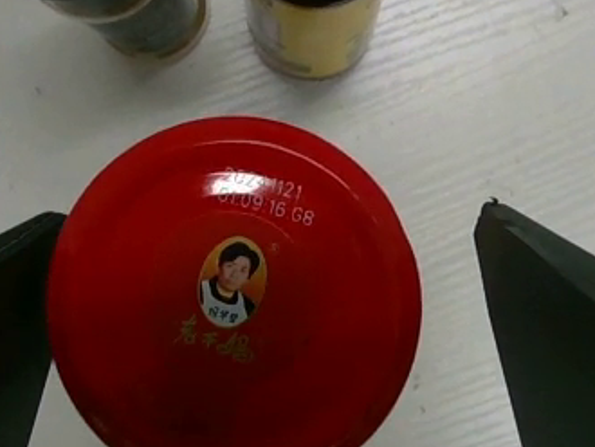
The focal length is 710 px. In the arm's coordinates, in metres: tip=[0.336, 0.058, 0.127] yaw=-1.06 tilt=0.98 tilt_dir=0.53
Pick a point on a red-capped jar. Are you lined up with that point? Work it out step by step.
Red-capped jar: pixel (233, 309)
Going straight down, the gripper lands at: (273, 226)
Error right in the image ≈ -0.003 m
Error up in the image ≈ -0.012 m
Image right, in the arm's axes = (cos(yaw), sin(yaw)) = (cos(-1.06), sin(-1.06)) = (0.489, -0.872)
Image up, in the arm's axes = (-sin(yaw), cos(yaw)) = (0.872, 0.489)
Move = error right × image right + error up × image up = -0.003 × (0.489, -0.872) + (-0.012) × (0.872, 0.489) = (-0.012, -0.003) m
New position = tip + move = (0.336, 0.058) + (-0.012, -0.003) = (0.324, 0.055) m
Distance to move = √((-0.012)² + (-0.003)²) = 0.012 m
Lined up (within 0.02 m)? 0.012 < 0.02, so yes
